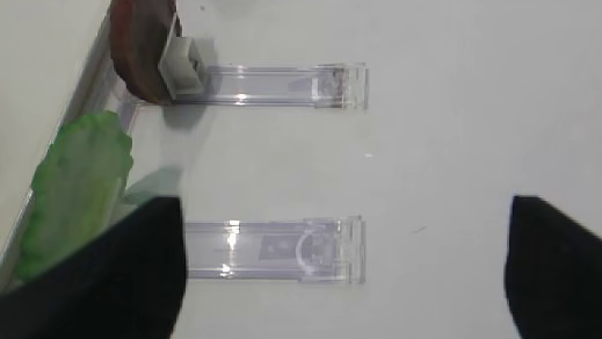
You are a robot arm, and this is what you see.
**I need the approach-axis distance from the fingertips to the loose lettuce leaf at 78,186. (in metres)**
0.147

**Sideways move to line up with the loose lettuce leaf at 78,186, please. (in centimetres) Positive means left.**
13.2

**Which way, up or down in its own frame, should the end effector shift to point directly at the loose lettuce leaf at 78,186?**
down

